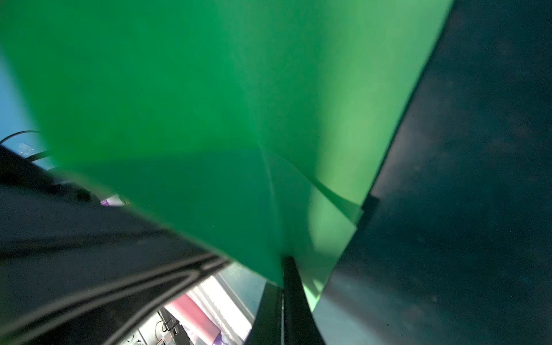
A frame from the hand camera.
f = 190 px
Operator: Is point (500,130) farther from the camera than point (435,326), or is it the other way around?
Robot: Point (435,326) is further.
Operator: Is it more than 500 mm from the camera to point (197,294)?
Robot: no
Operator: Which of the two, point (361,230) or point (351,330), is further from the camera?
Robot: I think point (351,330).
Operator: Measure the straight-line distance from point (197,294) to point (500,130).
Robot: Around 308 mm, point to point.
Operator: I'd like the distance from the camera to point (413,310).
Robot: Maybe 63 mm.
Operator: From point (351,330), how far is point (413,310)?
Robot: I'd say 36 mm.
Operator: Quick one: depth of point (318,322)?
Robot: 102 mm or so.
